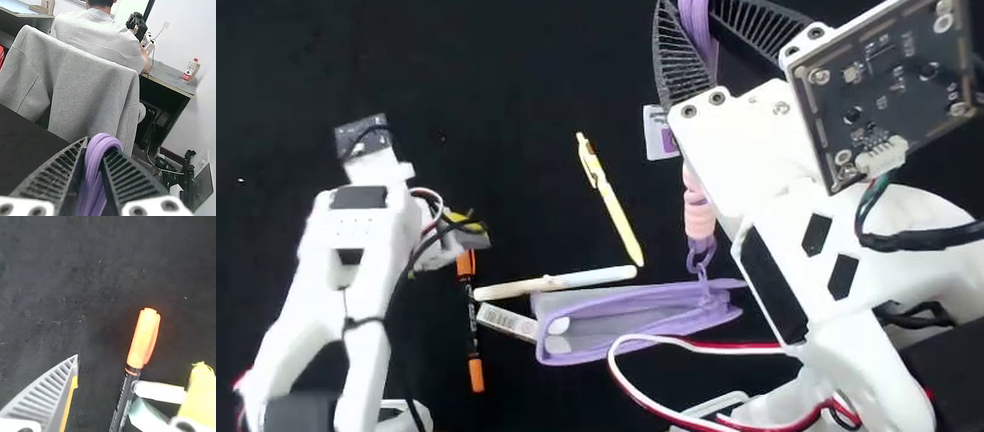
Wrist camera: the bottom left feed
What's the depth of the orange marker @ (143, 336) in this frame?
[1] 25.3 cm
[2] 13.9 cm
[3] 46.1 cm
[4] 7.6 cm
2

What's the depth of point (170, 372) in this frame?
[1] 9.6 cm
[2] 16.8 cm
2

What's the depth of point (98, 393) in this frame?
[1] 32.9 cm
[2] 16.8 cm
2

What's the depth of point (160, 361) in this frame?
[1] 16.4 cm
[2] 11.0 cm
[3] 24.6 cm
1

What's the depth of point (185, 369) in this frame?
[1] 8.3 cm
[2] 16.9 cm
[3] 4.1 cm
2

